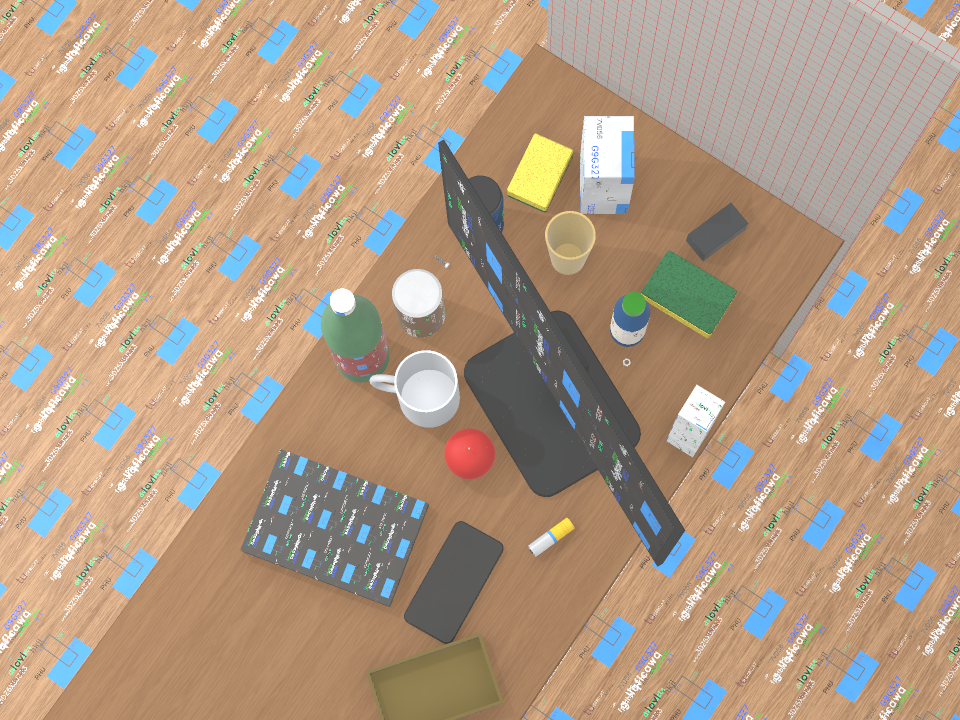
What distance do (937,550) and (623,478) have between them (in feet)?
4.27

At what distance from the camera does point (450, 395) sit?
100.12 inches

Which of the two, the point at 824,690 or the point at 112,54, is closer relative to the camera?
the point at 824,690

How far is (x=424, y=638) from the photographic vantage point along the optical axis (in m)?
2.48

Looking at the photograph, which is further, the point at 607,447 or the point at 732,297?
the point at 732,297

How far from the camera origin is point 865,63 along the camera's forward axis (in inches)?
85.90

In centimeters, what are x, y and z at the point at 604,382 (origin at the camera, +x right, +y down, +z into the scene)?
(16.9, 3.1, 253.7)

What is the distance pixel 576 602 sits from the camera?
2.48 metres

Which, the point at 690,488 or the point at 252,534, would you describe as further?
the point at 690,488

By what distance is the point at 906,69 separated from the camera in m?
2.13

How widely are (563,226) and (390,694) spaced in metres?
0.66

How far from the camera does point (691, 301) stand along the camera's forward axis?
2.54 metres

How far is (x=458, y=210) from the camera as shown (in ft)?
7.66

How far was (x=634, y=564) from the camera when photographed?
336.6cm

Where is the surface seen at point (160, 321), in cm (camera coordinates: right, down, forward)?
(-59.5, -7.2, 348.2)

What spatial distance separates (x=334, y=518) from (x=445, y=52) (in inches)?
53.67

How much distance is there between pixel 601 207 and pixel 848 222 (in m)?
0.37
